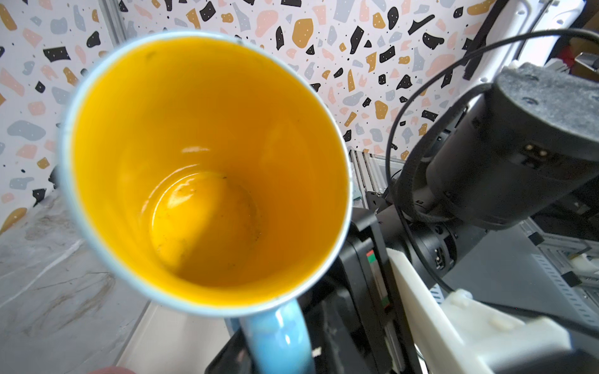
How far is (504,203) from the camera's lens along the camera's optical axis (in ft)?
0.36

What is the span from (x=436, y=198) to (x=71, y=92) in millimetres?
741

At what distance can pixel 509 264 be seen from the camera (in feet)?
1.81

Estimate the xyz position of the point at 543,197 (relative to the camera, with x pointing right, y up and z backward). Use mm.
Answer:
(113, -4, -101)

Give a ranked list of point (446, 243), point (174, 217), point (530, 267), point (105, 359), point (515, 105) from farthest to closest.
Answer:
point (530, 267)
point (105, 359)
point (446, 243)
point (174, 217)
point (515, 105)

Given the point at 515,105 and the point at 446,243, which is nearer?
the point at 515,105

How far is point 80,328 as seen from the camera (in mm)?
298

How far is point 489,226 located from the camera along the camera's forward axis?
4.82 inches

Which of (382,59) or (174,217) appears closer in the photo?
(174,217)

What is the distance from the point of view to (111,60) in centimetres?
5.5

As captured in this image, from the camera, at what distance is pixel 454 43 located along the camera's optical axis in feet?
2.01

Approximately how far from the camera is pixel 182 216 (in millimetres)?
118

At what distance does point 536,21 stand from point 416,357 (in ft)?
1.02

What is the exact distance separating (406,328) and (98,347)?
0.41 meters

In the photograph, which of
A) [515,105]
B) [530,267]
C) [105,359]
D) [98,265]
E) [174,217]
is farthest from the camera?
[530,267]

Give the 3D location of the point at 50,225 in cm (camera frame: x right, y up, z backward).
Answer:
(-47.9, -6.9, -39.4)

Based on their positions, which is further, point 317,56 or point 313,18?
point 317,56

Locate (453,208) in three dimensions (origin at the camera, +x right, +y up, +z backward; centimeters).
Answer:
(9.1, -1.2, -12.8)

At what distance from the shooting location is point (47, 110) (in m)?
0.45

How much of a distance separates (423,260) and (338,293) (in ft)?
0.21

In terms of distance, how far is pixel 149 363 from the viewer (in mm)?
285

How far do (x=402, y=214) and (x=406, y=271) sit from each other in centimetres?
4.1

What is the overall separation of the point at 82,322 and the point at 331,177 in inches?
17.70
